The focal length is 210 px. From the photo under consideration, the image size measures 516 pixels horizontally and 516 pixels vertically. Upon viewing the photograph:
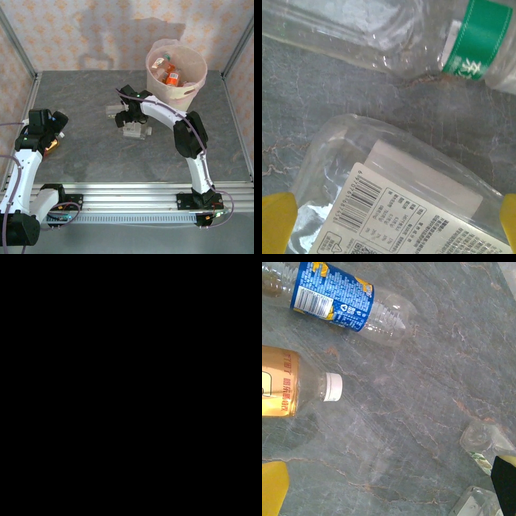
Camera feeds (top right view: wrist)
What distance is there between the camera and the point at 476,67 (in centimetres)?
9.1

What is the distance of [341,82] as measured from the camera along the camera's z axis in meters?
0.14

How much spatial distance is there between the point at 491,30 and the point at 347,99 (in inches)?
3.82

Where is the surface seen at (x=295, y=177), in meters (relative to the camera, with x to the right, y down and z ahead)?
(-0.073, 0.039, 0.163)

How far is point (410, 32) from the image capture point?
0.09 m

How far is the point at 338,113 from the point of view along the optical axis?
5.83 inches

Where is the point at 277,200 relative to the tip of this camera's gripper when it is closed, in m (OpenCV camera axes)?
(-0.049, -0.005, -0.010)

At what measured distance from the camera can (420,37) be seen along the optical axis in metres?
0.09

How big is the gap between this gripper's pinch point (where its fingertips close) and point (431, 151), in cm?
5.7

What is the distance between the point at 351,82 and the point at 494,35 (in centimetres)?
9.2

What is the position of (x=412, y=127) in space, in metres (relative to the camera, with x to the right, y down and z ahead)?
(0.016, 0.000, 0.143)

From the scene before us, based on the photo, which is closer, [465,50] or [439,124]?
[465,50]

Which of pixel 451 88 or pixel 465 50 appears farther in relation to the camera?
pixel 451 88

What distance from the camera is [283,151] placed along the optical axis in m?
0.16

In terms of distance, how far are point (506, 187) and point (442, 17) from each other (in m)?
0.12

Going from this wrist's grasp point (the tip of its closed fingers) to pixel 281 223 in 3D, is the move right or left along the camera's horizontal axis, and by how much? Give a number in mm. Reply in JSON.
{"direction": "left", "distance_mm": 48}

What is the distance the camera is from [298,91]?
0.490 feet

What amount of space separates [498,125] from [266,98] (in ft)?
0.54

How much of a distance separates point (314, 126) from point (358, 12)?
0.302ft

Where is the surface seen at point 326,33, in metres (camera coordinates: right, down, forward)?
(-0.028, -0.042, 0.092)

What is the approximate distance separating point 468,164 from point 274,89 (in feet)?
0.49

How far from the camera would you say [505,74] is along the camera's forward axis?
90 mm

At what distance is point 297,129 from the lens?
0.15 metres

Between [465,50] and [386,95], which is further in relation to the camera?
[386,95]
